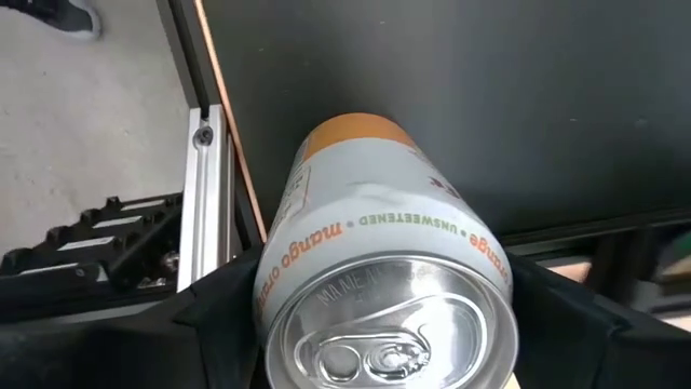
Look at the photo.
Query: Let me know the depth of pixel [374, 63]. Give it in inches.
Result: 7 in
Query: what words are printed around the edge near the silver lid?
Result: it says "mango orange" in orange and "unsweetened" in green.
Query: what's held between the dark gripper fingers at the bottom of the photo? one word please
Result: can
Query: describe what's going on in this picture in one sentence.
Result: a white and orange drink can with a silver top is held between dark gripper fingers above a dark surface, with a grey floor and part of someone's shoe visible at the upper left.
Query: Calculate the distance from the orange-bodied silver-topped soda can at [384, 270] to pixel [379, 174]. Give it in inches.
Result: 1 in
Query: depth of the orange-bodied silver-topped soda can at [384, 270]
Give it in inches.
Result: 3 in
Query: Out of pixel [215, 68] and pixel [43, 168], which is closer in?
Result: Pixel [215, 68]
